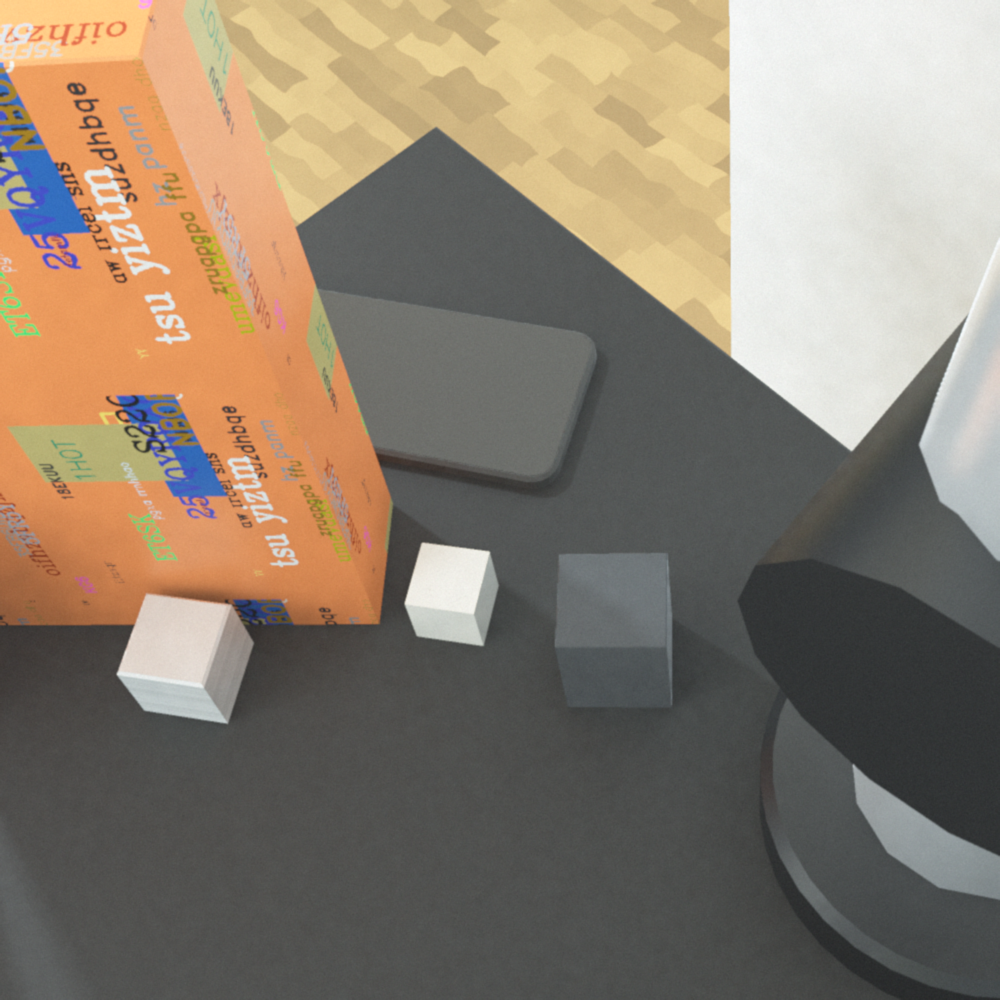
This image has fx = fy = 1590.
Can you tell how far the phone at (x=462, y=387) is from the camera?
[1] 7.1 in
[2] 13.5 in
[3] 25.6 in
3

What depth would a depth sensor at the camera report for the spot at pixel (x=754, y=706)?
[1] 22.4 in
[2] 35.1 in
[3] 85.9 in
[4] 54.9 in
1

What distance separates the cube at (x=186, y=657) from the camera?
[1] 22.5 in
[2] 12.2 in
1

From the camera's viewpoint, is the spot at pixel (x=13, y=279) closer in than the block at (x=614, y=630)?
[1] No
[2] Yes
2

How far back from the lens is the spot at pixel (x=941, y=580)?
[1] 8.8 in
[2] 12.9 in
2

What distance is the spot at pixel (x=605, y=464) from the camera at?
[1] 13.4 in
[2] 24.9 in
2

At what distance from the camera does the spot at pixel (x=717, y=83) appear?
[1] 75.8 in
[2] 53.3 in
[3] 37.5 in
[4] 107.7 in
1

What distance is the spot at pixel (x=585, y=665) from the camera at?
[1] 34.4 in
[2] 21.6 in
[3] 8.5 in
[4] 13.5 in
2

